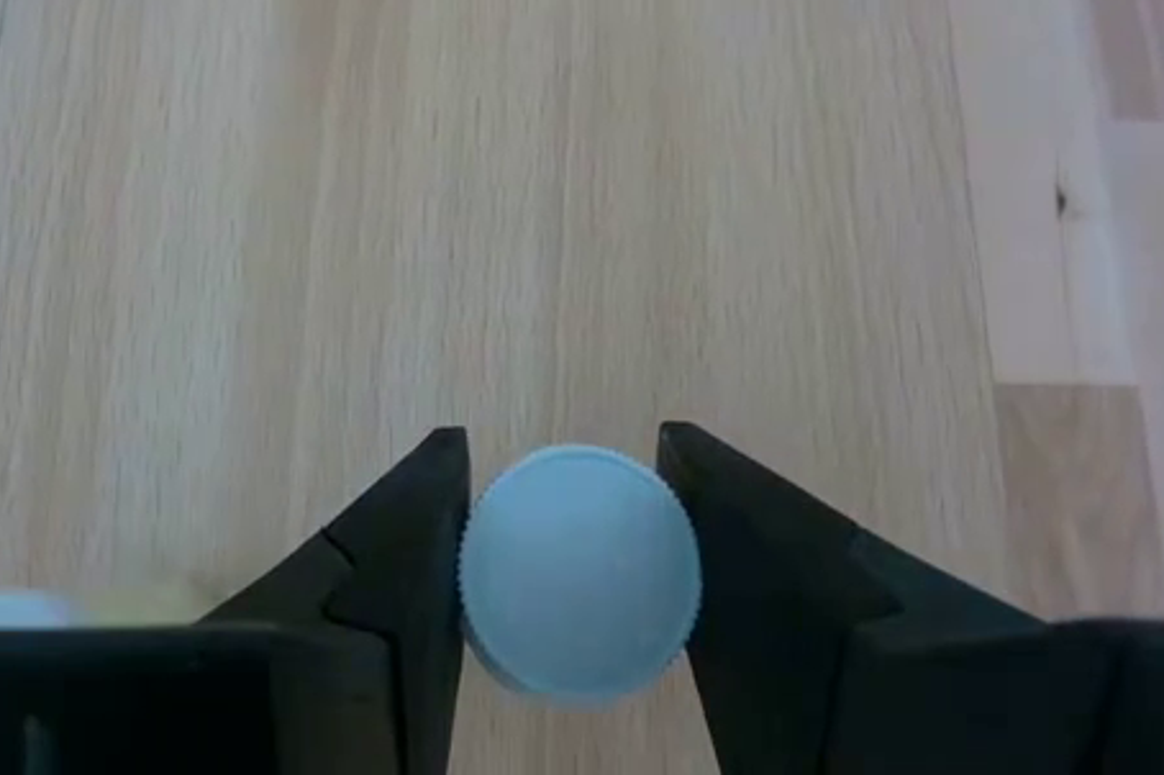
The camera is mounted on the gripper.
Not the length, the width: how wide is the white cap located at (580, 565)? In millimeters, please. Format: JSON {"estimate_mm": 25}
